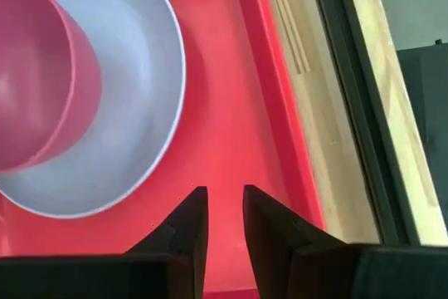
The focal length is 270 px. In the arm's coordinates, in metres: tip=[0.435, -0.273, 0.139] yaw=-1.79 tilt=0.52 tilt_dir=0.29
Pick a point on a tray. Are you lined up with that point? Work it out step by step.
Tray: pixel (238, 146)
Spot straight below the gripper: (250, 183)
Error right in the image: about -0.009 m
Error up in the image: about 0.033 m
Image right, in the arm's axes = (cos(yaw), sin(yaw)) = (cos(-1.79), sin(-1.79)) = (-0.217, -0.976)
Image up, in the arm's axes = (-sin(yaw), cos(yaw)) = (0.976, -0.217)
Move = error right * image right + error up * image up = -0.009 * (-0.217, -0.976) + 0.033 * (0.976, -0.217) = (0.034, 0.002) m
Target = tip + move = (0.435, -0.273) + (0.034, 0.002) = (0.469, -0.271) m
Length of the move = sqrt(0.034^2 + 0.002^2) = 0.034 m
Lined up (within 0.02 m)? 0.034 >= 0.02, so no
